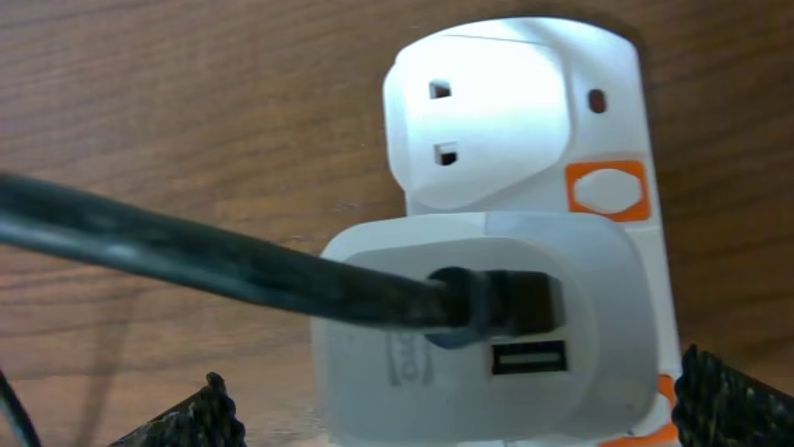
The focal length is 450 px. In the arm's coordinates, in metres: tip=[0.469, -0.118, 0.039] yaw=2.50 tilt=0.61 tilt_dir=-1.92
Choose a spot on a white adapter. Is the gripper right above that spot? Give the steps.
White adapter: at (426, 404)
Going straight down, the gripper lands at: (441, 415)
Gap right in the image: about -0.001 m
Gap up in the image: about 0.004 m
Image right, in the arm's axes = (cos(yaw), sin(yaw)) = (cos(2.50), sin(2.50)) = (-0.801, 0.598)
Image up, in the arm's axes = (-sin(yaw), cos(yaw)) = (-0.598, -0.801)
Move = gap right * image right + gap up * image up = -0.001 * (-0.801, 0.598) + 0.004 * (-0.598, -0.801) = (-0.002, -0.004) m
Target = tip + move = (0.469, -0.118) + (-0.002, -0.004) = (0.467, -0.122) m
Length of the move = sqrt((-0.002)^2 + (-0.004)^2) = 0.004 m
Lined up (within 0.02 m)? 0.004 < 0.02, so yes
